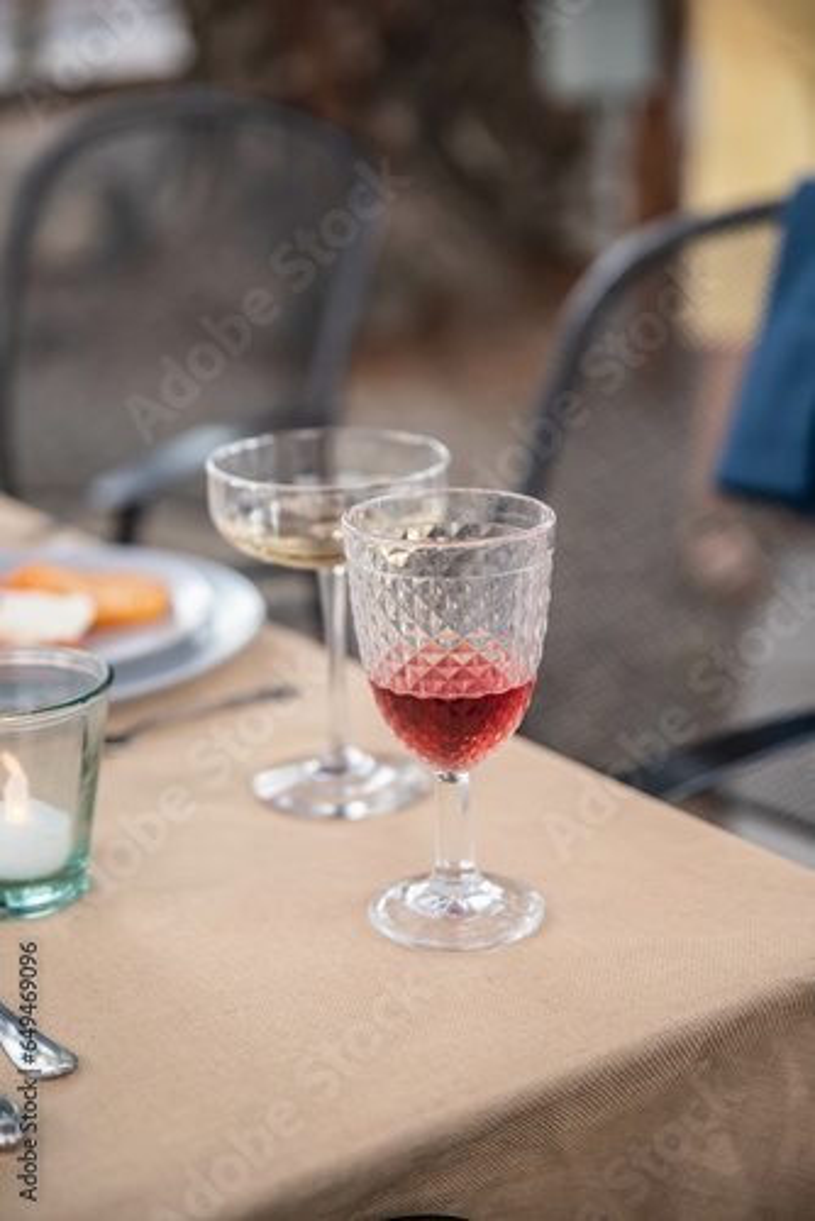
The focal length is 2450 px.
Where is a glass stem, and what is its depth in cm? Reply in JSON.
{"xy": [335, 665], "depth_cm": 106.8}
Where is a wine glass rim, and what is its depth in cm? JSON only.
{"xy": [328, 487], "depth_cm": 102.4}
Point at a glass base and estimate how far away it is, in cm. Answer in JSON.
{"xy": [342, 787], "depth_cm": 104.9}
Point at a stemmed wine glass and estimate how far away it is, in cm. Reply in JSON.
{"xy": [450, 677], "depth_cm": 90.7}
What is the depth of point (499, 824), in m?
1.01
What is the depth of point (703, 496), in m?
1.56
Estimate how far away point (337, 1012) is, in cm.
87.7
